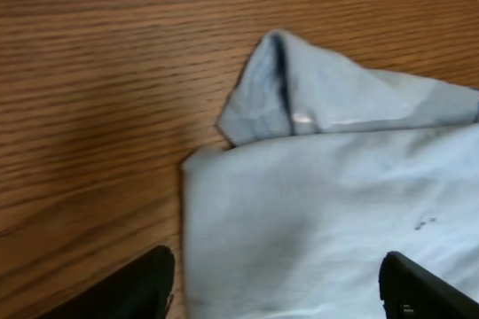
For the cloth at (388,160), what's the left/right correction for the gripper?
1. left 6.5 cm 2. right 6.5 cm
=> 2.
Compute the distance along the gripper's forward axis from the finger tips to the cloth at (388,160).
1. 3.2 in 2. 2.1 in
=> 1.
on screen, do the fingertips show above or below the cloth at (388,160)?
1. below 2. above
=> 1.
